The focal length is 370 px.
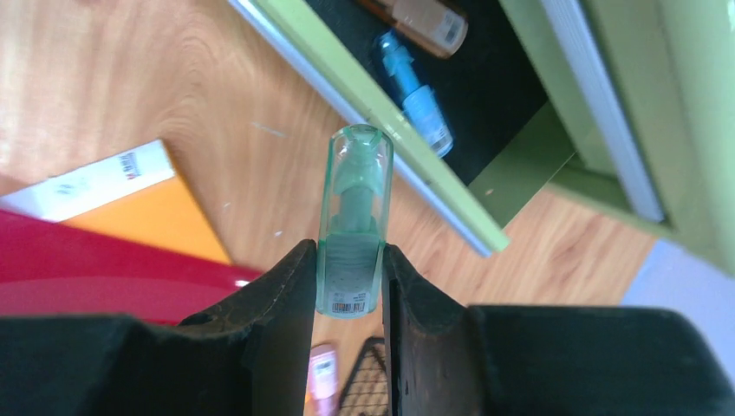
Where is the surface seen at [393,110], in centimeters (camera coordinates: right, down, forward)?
(1.4, -4.3, 16.8)

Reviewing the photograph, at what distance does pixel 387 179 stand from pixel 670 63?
9.0 centimetres

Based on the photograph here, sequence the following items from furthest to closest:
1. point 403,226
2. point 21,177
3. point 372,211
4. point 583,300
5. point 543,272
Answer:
1. point 583,300
2. point 543,272
3. point 403,226
4. point 21,177
5. point 372,211

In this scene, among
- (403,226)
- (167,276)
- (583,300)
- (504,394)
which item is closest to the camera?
(504,394)

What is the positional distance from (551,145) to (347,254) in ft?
0.60

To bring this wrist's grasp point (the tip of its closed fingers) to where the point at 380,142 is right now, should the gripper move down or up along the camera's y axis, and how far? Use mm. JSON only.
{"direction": "up", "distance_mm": 40}

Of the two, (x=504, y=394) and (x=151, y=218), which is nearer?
(x=504, y=394)

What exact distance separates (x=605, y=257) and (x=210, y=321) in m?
0.47

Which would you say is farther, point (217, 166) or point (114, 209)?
point (217, 166)

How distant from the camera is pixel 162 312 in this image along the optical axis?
230 mm

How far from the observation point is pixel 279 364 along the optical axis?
79 mm

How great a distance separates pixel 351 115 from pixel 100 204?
0.463 ft

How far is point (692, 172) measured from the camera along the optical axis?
135mm

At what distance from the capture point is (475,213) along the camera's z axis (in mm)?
213

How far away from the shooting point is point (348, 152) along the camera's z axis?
0.428 ft

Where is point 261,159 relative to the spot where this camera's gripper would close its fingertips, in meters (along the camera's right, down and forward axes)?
(-0.058, -0.047, 0.082)

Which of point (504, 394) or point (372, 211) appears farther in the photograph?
point (372, 211)

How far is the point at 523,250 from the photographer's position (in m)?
0.36

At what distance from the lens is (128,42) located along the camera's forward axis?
7.22 inches

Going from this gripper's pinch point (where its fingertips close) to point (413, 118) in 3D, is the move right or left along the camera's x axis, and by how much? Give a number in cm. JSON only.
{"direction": "right", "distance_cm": 3.6}

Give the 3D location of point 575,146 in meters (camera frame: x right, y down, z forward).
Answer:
(0.126, -0.036, 0.221)

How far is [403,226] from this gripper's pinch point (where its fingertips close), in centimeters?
15.0

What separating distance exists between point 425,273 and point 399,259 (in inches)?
8.37

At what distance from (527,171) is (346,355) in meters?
0.21

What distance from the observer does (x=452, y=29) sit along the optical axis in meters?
0.21

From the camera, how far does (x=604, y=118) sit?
0.495 ft

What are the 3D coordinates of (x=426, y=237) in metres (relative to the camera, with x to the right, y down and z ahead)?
(0.052, 0.026, 0.308)
